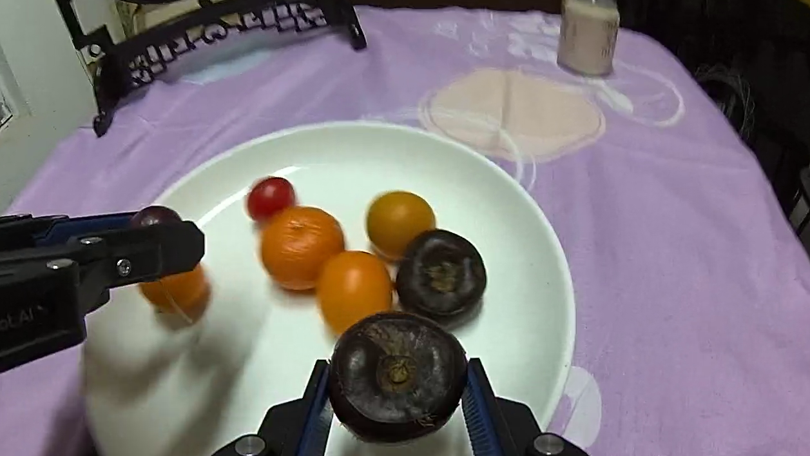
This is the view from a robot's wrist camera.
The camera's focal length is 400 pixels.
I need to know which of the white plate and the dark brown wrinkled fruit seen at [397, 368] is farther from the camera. white plate
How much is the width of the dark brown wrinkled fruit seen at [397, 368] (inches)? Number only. 1.5
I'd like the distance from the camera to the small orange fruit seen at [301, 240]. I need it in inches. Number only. 7.5
